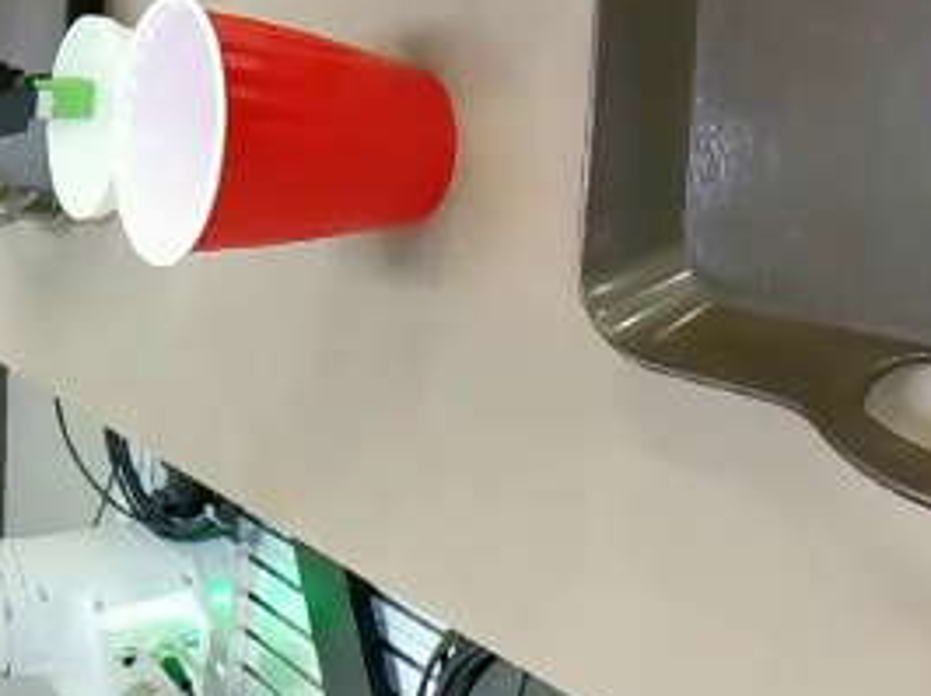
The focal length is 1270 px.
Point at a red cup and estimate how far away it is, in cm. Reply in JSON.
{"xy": [260, 134], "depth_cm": 41.3}
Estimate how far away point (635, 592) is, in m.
0.397
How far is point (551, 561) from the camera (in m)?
0.434
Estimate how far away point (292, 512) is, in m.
0.594
